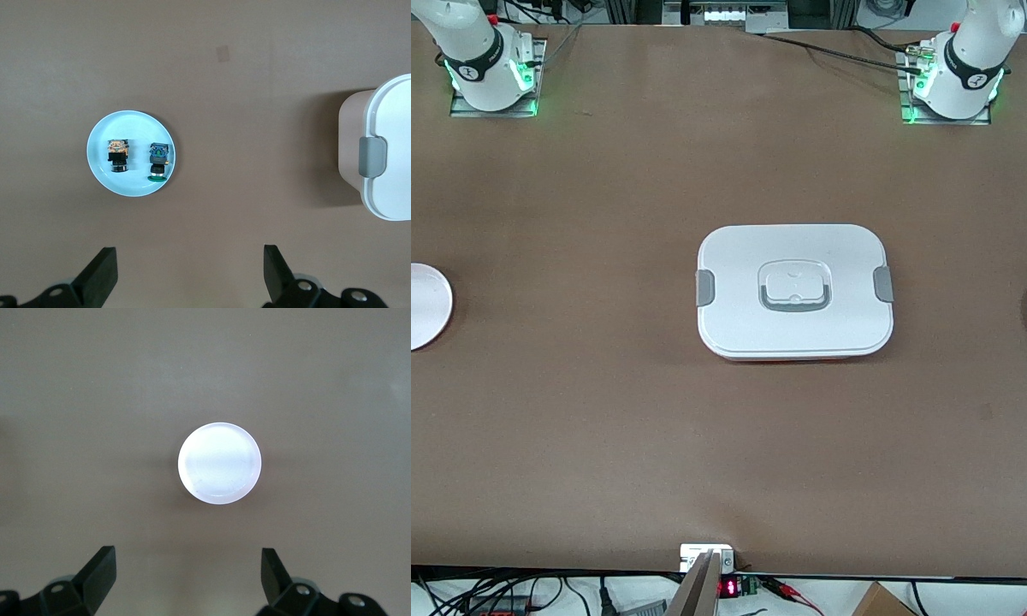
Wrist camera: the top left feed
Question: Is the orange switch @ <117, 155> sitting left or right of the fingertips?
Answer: Left.

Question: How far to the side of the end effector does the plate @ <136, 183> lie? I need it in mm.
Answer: 148mm left.

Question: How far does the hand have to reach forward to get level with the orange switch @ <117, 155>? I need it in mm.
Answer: 343mm.

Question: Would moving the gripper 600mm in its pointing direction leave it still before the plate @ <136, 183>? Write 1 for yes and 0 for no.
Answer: 0

